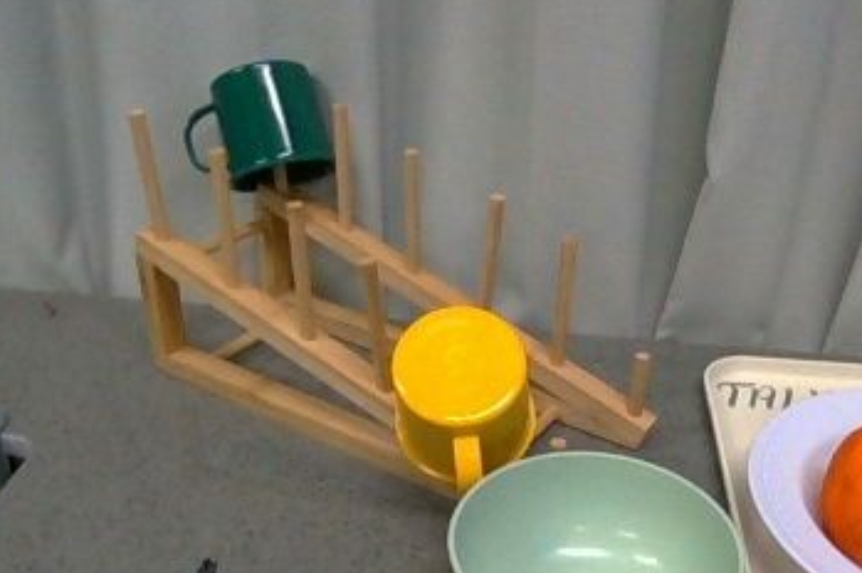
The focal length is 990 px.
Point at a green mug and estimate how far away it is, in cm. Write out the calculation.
Pixel: (270, 122)
Endpoints: (182, 133), (330, 118)
Span in pixels = sqrt((330 - 182)^2 + (133 - 118)^2) = 149 px
True span ≈ 10.5 cm
Distance = focal length * true span / span in pixels = 990 * 10.5 / 149 = 69.8 cm
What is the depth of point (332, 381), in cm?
56.8
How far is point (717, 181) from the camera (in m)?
0.65
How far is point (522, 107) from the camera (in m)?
0.66
